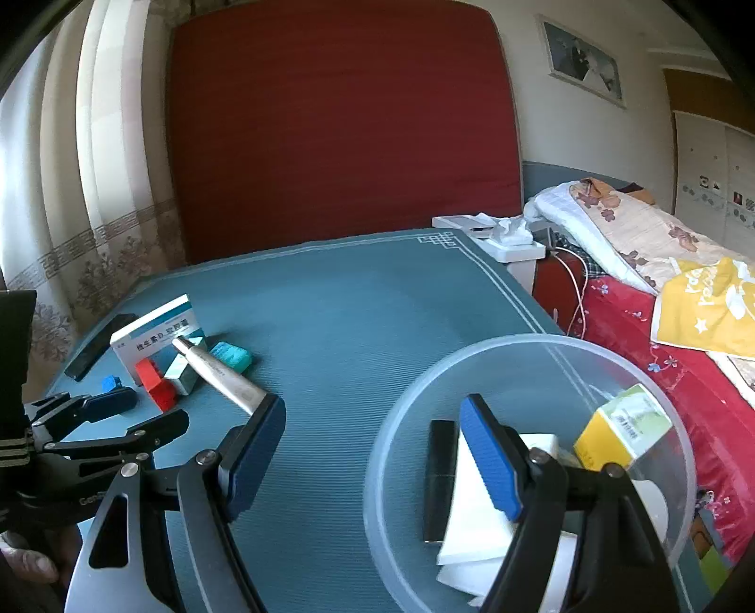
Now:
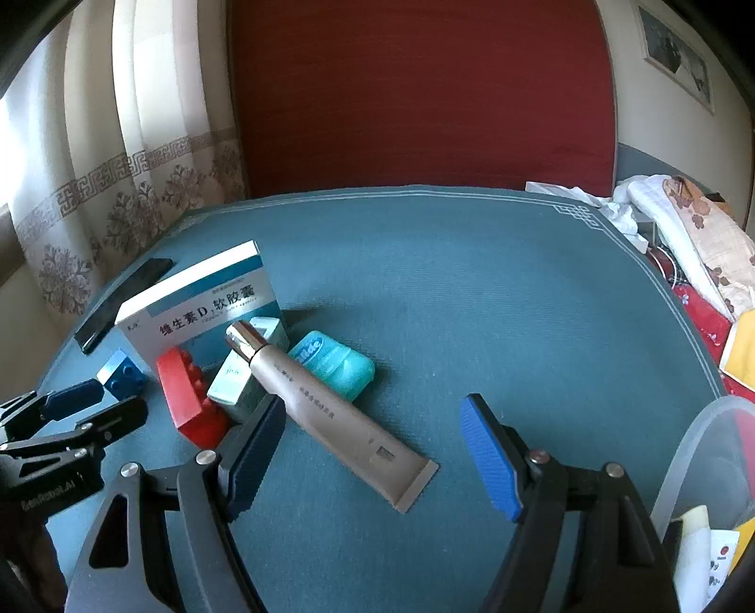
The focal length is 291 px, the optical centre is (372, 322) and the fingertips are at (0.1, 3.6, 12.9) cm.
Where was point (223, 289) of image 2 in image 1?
[171, 322]
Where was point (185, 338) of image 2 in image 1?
[151, 352]
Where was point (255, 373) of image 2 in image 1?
[189, 362]
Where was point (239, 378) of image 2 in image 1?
[181, 366]
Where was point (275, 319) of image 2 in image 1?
[200, 337]
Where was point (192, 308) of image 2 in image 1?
[154, 333]
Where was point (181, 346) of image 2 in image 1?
[150, 357]
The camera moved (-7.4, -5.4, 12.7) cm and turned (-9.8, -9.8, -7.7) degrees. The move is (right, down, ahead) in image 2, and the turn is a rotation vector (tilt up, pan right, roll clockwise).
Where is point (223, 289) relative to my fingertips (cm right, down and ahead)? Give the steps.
Match in image 1: (171, 322)
Lens distortion: too large to triangulate
Depth by eye ≈ 16.2 cm
Right of the camera ≈ -9.2 cm
Down from the camera ≈ -2.1 cm
From the fingertips = (right, down, depth) − fingertips = (-9.2, -2.1, 16.2) − (0.1, 3.6, 12.9) = (-9.3, -5.7, 3.3) cm
Between the fingers? no
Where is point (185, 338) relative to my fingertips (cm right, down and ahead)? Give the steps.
Match in image 1: (151, 352)
Lens distortion: large, but it has little effect on this depth
Corrected for the turn = (151, 352) rotated by (9.8, 9.8, 7.7) degrees = (222, 278)
Parallax in y = 278 − 338 = -60 px
Pixels from centre = 278 − 322 = -44 px
Depth = (focal length × move down − pixels from centre × move ahead) ÷ parallax = (291 × (-5.4) − (-44) × 12.7) ÷ (-60) = (-1571.4 − (-558.8)) ÷ (-60) = -1012.6 ÷ (-60) = 16.9 cm
Right of the camera ≈ -12.8 cm
Down from the camera ≈ 1.1 cm
From the fingertips = (right, down, depth) − fingertips = (-12.8, 1.1, 16.9) − (0.1, 3.6, 12.9) = (-12.9, -2.5, 4.0) cm
Between the fingers? no
